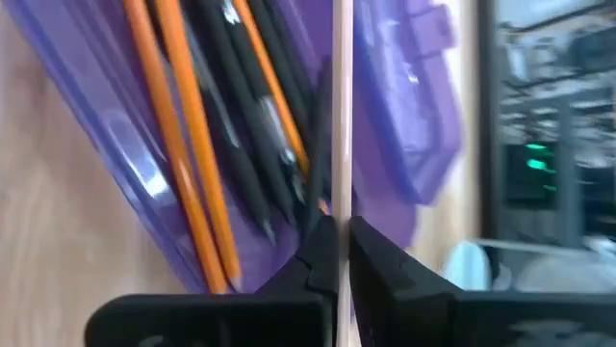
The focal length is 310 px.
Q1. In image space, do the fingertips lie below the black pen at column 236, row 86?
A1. yes

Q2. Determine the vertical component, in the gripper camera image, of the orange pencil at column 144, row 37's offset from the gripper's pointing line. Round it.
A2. 6 cm up

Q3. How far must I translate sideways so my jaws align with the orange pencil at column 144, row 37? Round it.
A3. 8 cm left

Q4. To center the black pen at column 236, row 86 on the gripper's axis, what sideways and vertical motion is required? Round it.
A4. 5 cm left and 4 cm up

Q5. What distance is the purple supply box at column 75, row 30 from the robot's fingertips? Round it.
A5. around 12 cm

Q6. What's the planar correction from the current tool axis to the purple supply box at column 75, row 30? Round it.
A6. 10 cm left and 7 cm up

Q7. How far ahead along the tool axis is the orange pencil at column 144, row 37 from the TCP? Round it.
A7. around 4 cm

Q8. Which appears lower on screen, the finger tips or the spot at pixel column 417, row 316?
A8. the spot at pixel column 417, row 316

